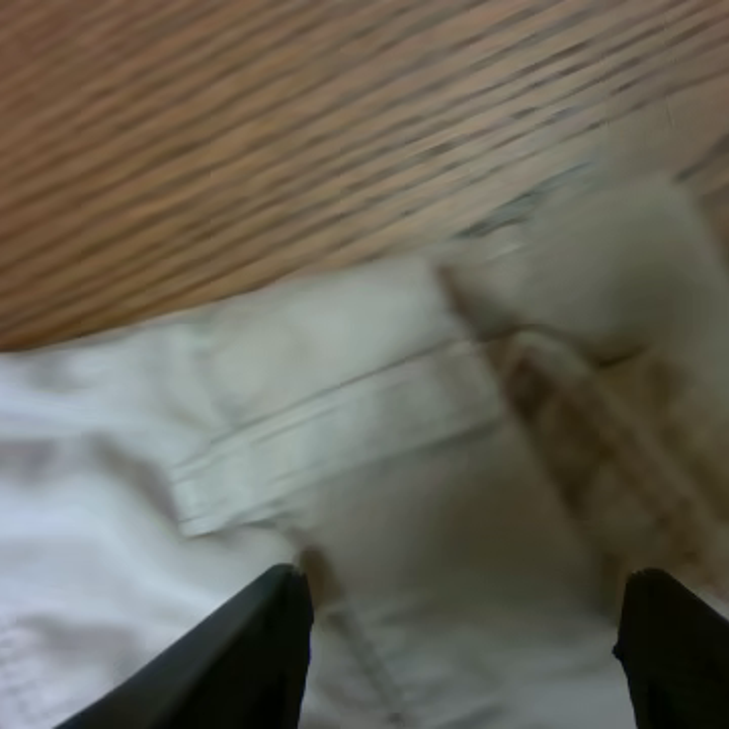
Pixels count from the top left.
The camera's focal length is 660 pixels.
Operator: fingertips to the cloth at 333,424, full move in tool frame pls
Options: 27 mm to the right, then 4 mm up, then 45 mm forward | 27 mm to the left, then 4 mm up, then 45 mm forward
Robot: 27 mm to the left, then 4 mm up, then 45 mm forward
